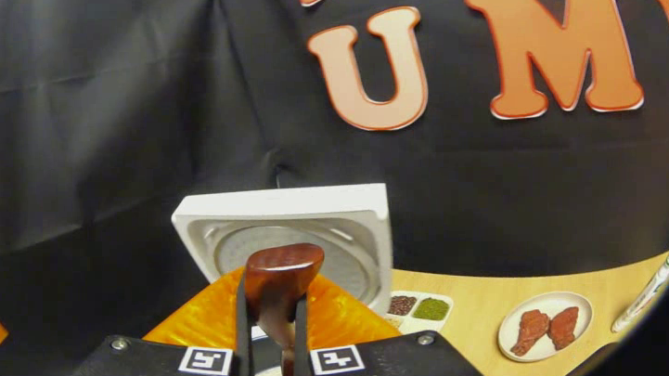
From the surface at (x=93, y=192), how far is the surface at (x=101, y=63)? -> 38.7 cm
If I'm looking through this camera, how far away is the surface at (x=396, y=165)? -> 79.8 cm
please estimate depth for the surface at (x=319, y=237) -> 28.1 cm
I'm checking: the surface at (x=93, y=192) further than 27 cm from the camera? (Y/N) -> Y
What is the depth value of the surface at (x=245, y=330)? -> 9.1 cm
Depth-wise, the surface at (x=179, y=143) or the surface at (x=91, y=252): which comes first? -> the surface at (x=91, y=252)
